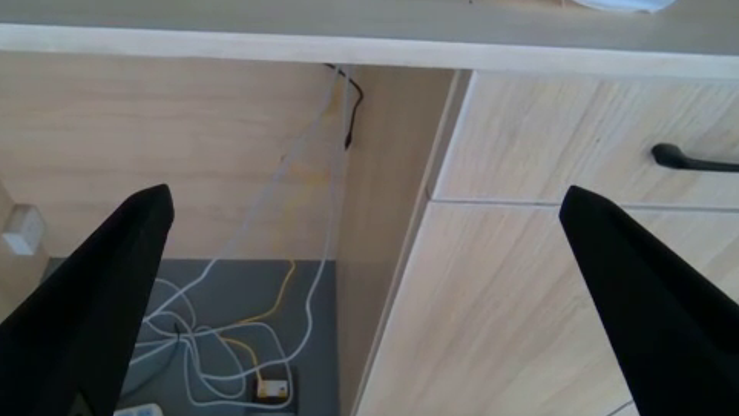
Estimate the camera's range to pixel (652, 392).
0.098 meters

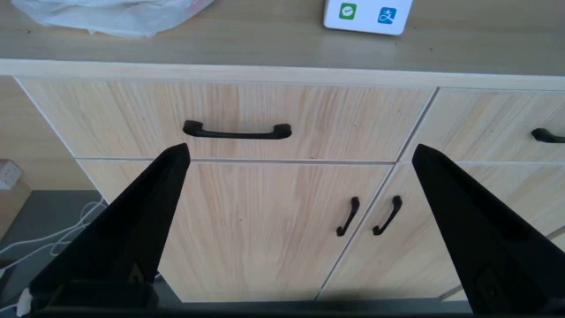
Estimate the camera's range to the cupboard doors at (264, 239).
0.577 meters

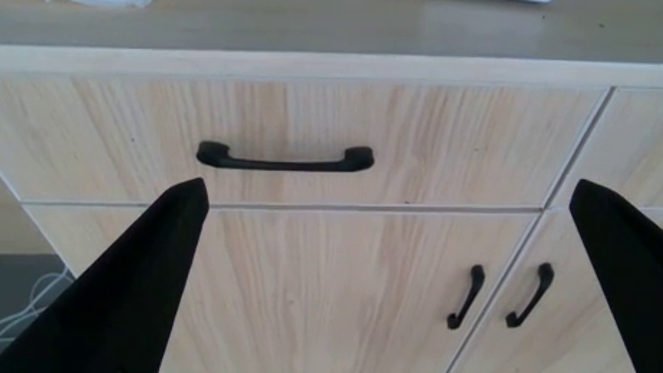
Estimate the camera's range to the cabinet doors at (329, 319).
0.536 meters

